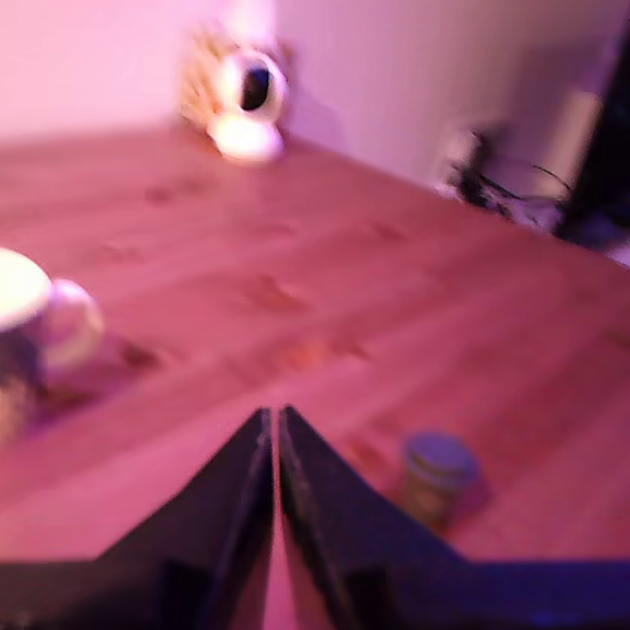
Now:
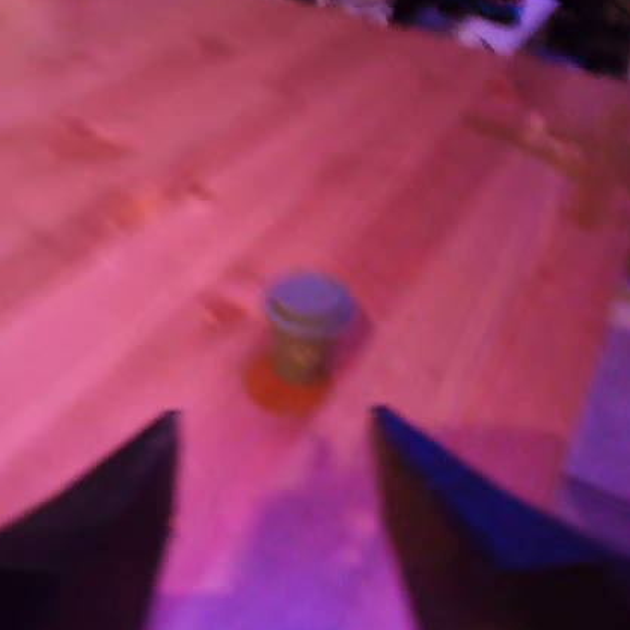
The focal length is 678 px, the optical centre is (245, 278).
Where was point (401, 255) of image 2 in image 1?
[529, 441]
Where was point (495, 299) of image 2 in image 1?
[611, 498]
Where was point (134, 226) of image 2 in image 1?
[303, 369]
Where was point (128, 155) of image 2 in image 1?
[305, 312]
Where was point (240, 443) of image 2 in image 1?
hidden
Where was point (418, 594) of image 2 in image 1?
on the gripper
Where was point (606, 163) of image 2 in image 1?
out of view
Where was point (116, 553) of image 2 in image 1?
on the gripper
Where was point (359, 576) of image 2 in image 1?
out of view
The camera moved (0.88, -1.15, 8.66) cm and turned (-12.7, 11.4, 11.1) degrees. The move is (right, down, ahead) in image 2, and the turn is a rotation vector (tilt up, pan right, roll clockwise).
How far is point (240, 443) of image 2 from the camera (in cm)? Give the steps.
Match in image 1: hidden, so can't triangulate
Estimated depth ≈ 25.9 cm
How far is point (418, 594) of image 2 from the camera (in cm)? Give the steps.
Match in image 1: it moves with the camera, so can't triangulate
Estimated depth ≈ 10.0 cm
